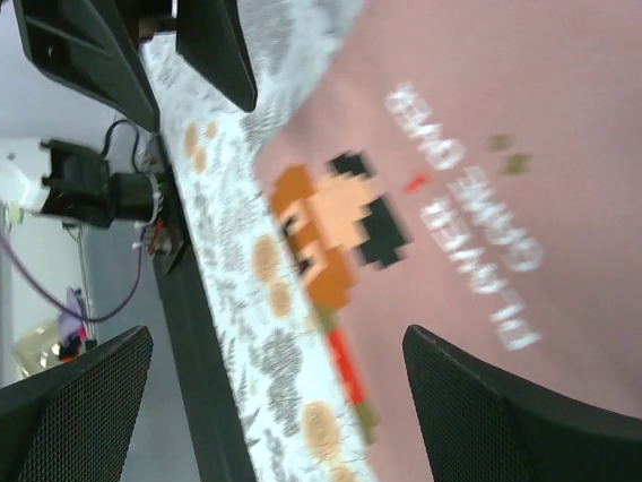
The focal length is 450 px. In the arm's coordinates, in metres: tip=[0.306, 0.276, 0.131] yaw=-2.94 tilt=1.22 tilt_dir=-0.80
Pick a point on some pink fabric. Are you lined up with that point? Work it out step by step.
Pink fabric: pixel (512, 99)
Where the gripper would land if lowered vertically: (454, 323)
Error right in the image ≈ 0.027 m
Error up in the image ≈ 0.098 m
Image right, in the arm's axes = (cos(yaw), sin(yaw)) = (cos(-2.94), sin(-2.94)) = (-0.980, -0.200)
Image up, in the arm's axes = (-sin(yaw), cos(yaw)) = (0.200, -0.980)
Move = error right · image right + error up · image up = 0.027 · (-0.980, -0.200) + 0.098 · (0.200, -0.980) = (-0.007, -0.101) m
Target = tip + move = (0.306, 0.276) + (-0.007, -0.101) = (0.299, 0.175) m
Length of the move = √((-0.007)² + (-0.101)²) = 0.101 m
Lined up (within 0.02 m)? 0.101 ≥ 0.02, so no
